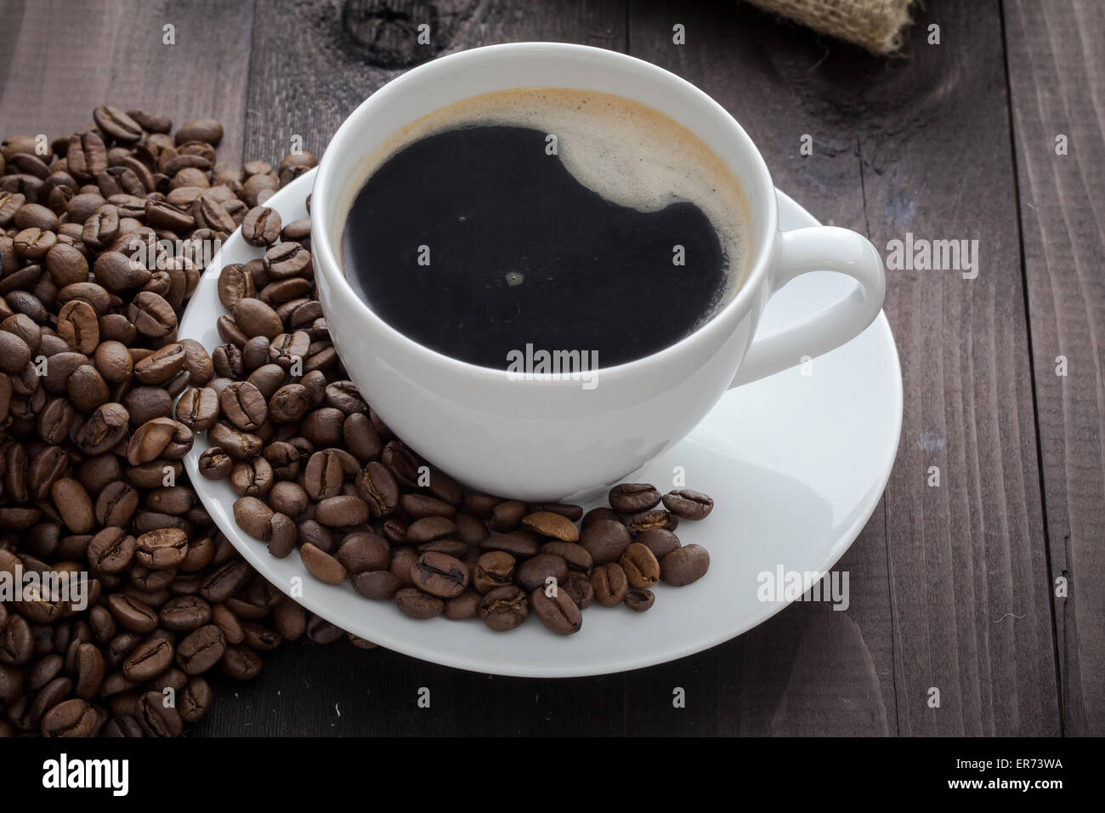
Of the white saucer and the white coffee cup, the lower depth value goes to the white coffee cup.
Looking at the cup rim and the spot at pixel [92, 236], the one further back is the spot at pixel [92, 236].
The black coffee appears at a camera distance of 36.8 cm.
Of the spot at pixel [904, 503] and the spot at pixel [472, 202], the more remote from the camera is the spot at pixel [904, 503].
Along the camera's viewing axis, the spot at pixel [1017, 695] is 40.4 cm out.
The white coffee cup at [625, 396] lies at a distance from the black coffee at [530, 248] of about 4.2 cm.
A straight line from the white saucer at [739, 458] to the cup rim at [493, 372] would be 8.2 cm long.
